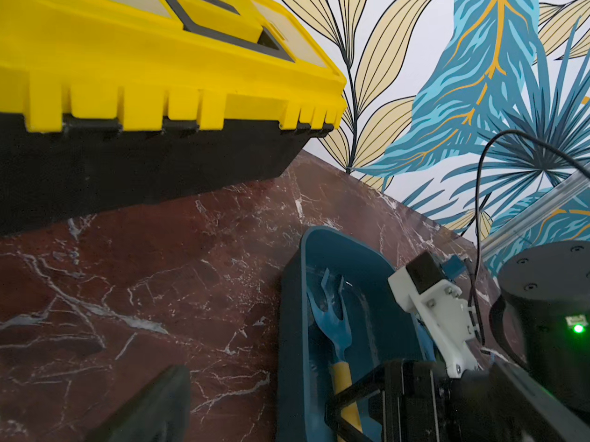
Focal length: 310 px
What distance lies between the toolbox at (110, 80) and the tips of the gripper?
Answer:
7.4 inches.
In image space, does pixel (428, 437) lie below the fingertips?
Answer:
Yes.
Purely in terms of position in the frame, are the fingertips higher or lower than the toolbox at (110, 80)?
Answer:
Lower.
